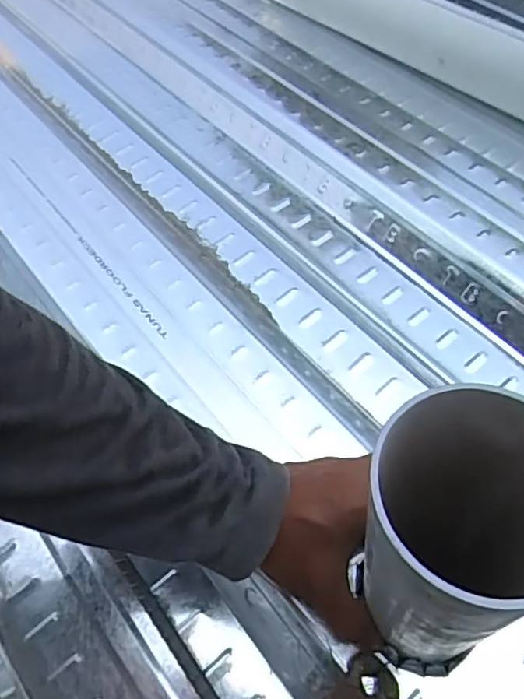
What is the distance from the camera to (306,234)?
628mm

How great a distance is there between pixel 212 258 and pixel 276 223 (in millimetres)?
87

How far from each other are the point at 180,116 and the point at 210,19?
180mm

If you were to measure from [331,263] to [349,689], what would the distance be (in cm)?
38.3

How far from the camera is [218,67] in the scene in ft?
2.413

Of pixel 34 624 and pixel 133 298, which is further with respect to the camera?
pixel 133 298

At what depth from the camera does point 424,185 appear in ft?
1.964

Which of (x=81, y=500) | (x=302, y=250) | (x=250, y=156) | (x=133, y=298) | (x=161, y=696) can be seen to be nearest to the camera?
(x=81, y=500)

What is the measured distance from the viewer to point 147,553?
1.107ft

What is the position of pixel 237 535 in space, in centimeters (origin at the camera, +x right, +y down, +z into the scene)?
(-1.5, 10.9, 34.5)

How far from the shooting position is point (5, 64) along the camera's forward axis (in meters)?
0.832

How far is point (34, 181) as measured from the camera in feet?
2.041

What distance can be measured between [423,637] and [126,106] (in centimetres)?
73.4

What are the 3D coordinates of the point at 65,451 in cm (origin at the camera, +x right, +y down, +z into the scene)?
(-10.1, 5.2, 29.5)

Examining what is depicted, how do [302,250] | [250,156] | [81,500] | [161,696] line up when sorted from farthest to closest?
[250,156], [302,250], [161,696], [81,500]

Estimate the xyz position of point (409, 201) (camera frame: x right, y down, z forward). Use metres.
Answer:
(0.159, -0.160, 0.599)

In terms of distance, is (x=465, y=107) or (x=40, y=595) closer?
(x=40, y=595)

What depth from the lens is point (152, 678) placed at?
425 mm

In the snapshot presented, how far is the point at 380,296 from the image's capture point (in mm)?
585

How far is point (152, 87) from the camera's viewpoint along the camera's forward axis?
778 millimetres

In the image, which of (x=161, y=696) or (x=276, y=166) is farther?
(x=276, y=166)

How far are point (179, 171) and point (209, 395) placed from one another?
0.333m

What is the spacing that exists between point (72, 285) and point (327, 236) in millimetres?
278
